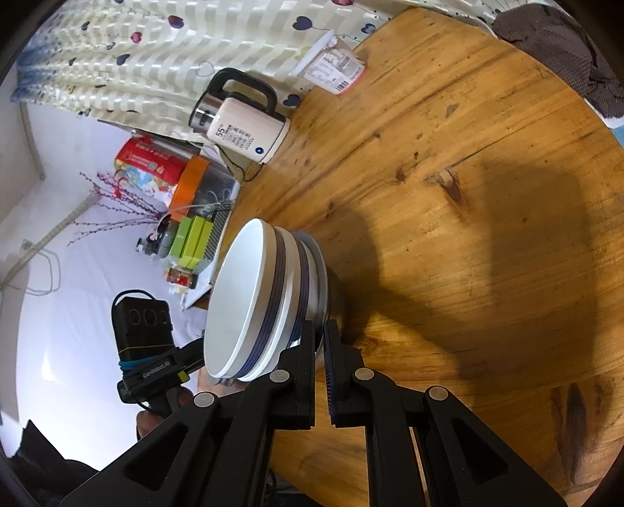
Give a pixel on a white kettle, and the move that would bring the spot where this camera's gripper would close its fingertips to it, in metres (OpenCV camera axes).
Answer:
(245, 124), offset (-0.157, -0.367, 0.354)

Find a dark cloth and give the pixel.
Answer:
[565,51]

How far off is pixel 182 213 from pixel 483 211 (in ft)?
3.111

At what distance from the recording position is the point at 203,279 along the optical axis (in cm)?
84.4

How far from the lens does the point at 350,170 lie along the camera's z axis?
24.2cm

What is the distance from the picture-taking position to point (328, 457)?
0.140 m

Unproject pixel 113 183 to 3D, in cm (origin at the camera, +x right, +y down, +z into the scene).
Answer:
(-85.9, -35.3, 73.1)

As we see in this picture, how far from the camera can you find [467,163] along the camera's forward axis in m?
0.126

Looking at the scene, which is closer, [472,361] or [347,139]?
[472,361]

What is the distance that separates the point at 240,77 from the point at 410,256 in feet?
1.791

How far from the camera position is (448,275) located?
0.122 metres

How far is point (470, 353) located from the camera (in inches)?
3.81

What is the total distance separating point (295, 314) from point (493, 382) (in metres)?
0.109

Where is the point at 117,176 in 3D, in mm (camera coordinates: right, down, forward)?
(-815, -369, 708)

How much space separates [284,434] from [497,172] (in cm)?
27.7

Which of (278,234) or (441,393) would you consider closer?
(441,393)

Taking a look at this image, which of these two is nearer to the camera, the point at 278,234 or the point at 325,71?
the point at 278,234

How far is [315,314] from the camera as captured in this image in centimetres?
12.8

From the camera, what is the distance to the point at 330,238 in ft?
0.762
